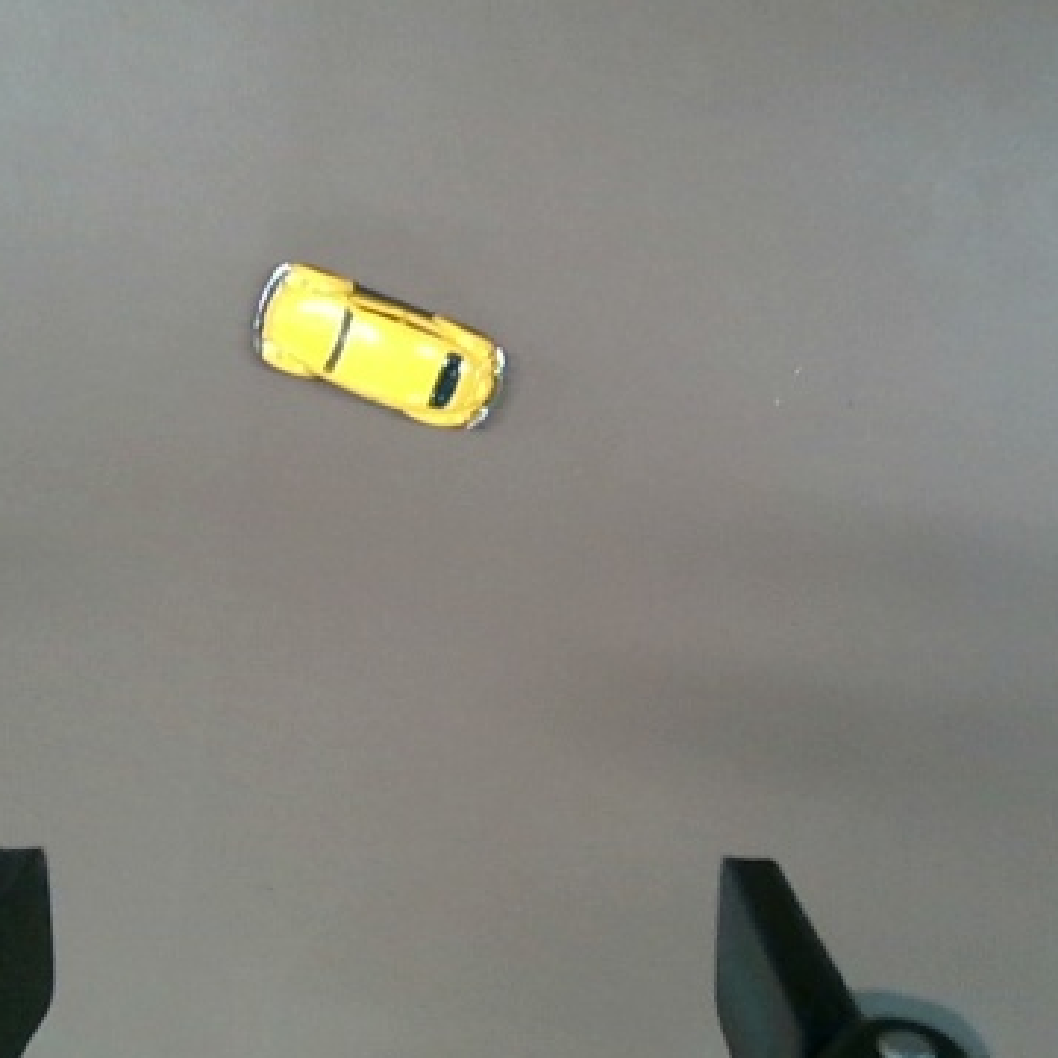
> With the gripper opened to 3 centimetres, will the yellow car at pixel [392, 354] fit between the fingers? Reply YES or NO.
NO
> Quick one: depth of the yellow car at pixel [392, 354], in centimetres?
The camera is 49.3 centimetres from the yellow car at pixel [392, 354].
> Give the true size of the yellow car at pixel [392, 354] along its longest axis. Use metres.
Somewhere around 0.112 metres.
